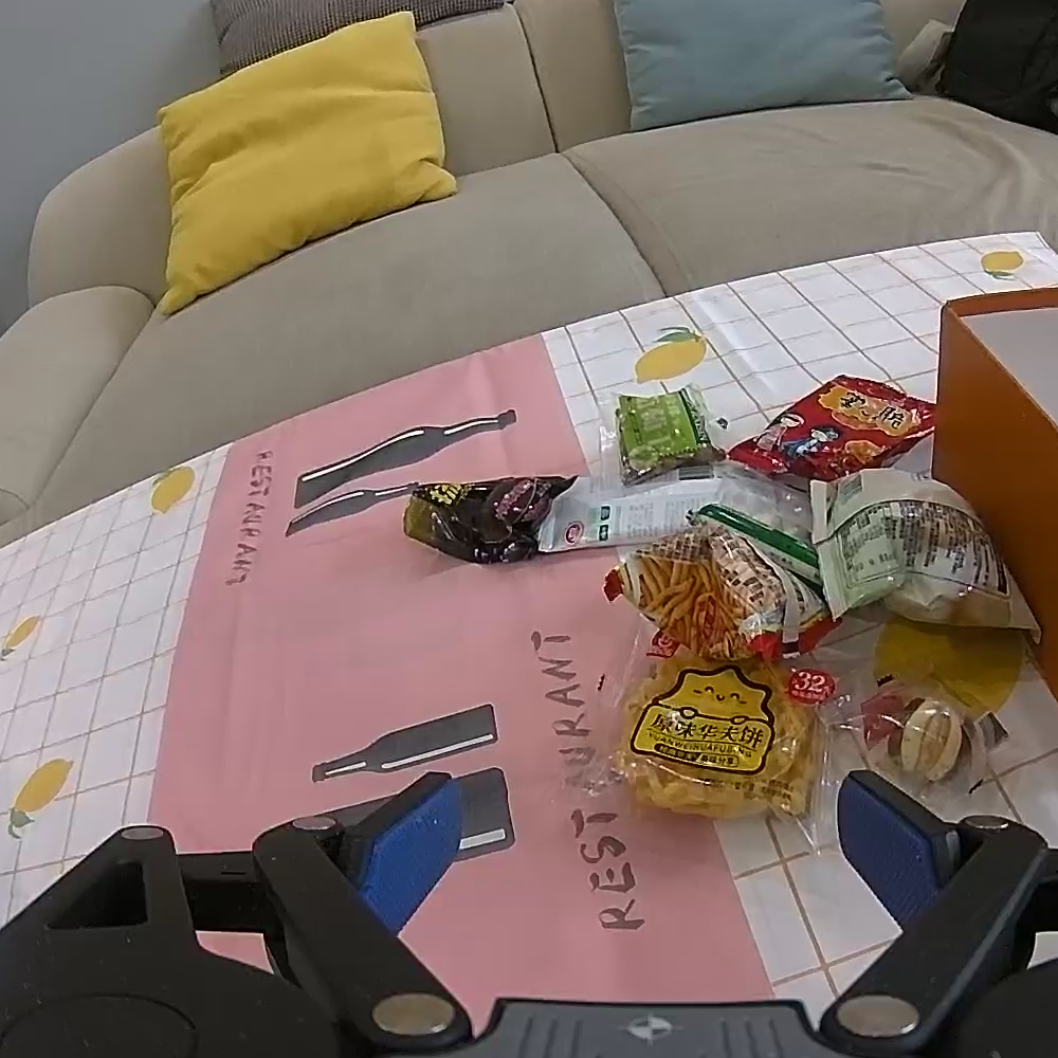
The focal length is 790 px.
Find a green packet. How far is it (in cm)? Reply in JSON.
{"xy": [664, 433], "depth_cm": 45.4}
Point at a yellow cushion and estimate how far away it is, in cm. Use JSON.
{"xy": [324, 137], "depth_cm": 89.3}
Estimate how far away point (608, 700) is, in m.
0.372
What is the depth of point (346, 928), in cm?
7.3
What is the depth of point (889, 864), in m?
0.114
